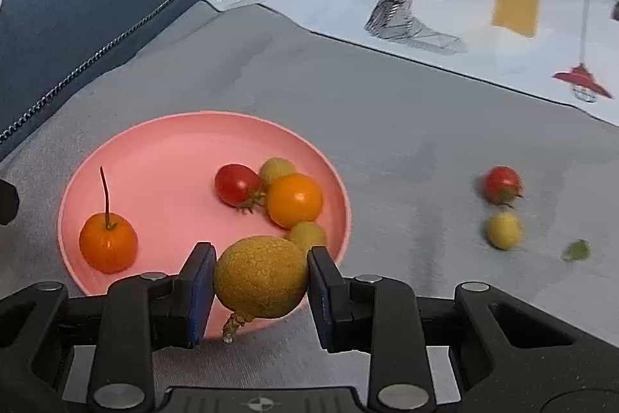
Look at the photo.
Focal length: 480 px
<question>the red tomato at x=236, y=184 how wide
[A] 2.1 centimeters
[B] 0.7 centimeters
[C] 1.2 centimeters
[D] 3.5 centimeters</question>
<answer>D</answer>
<question>Can you see whether the small green leaf at x=576, y=251 or the yellow fruit at x=261, y=274 is farther from the camera?
[A] the small green leaf
[B] the yellow fruit</question>
<answer>A</answer>
